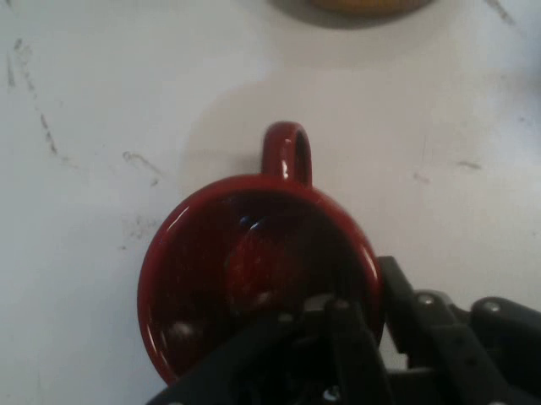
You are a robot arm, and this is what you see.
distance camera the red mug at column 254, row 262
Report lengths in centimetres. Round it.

23 cm

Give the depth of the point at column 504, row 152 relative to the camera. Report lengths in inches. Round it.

10 in

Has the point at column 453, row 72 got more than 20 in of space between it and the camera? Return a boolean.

false

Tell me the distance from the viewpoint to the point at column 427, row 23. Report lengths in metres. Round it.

0.27 m

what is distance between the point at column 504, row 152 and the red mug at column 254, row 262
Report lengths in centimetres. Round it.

14 cm

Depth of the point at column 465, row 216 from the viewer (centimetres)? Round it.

26 cm

